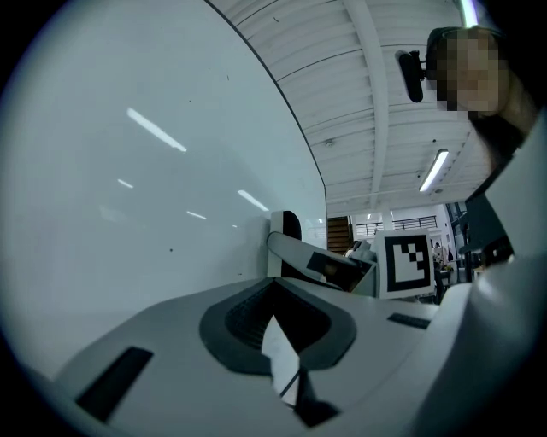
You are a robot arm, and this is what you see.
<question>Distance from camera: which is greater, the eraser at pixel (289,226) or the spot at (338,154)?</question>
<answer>Farther: the spot at (338,154)</answer>
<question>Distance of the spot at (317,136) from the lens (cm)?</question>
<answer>The depth is 174.8 centimetres.</answer>
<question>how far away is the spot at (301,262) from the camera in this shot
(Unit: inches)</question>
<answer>Its depth is about 5.1 inches.</answer>
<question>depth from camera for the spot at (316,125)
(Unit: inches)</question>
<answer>Somewhere near 61.9 inches.</answer>
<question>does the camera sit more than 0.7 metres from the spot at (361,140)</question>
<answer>Yes.</answer>
